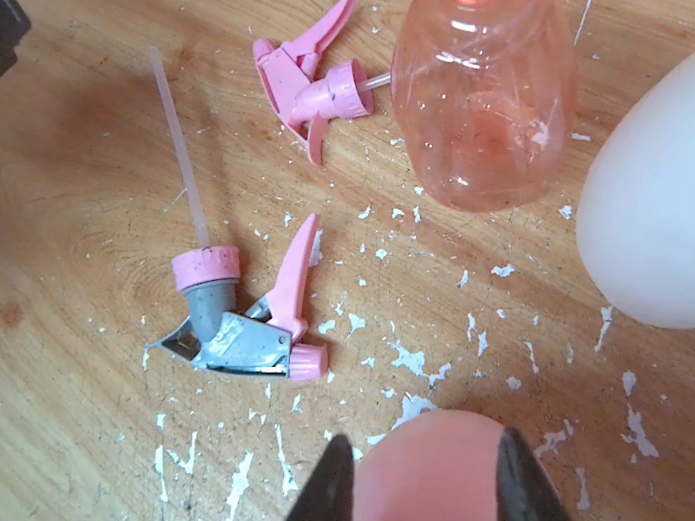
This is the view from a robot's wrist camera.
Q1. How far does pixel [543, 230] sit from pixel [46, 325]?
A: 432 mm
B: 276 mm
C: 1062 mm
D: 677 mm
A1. B

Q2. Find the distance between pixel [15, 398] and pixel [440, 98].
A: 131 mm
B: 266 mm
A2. B

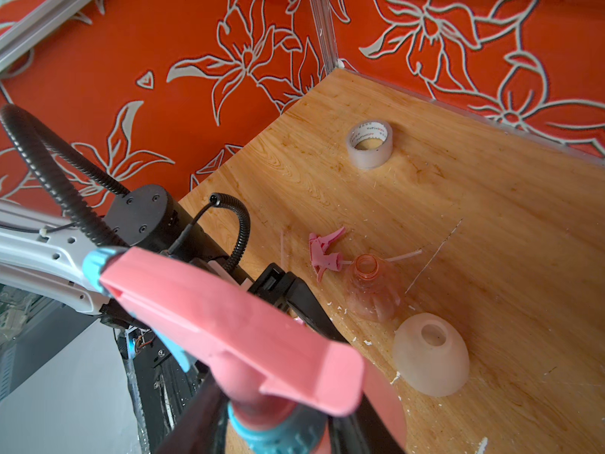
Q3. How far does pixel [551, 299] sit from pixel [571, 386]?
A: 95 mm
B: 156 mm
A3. A

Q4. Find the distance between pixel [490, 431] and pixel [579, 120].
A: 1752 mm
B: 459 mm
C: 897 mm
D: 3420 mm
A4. B

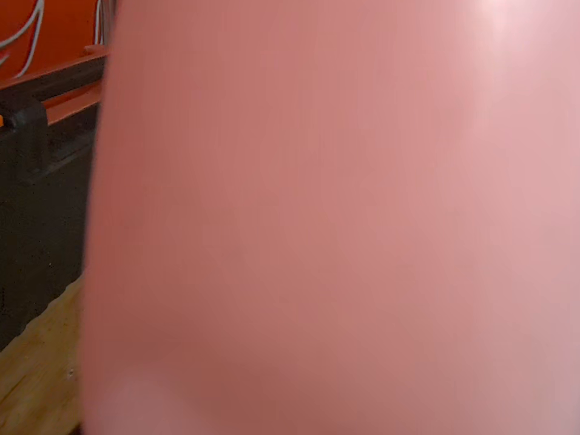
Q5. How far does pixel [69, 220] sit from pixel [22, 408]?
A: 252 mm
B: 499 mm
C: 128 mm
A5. C

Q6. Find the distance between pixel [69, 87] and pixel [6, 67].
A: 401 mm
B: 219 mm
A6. B

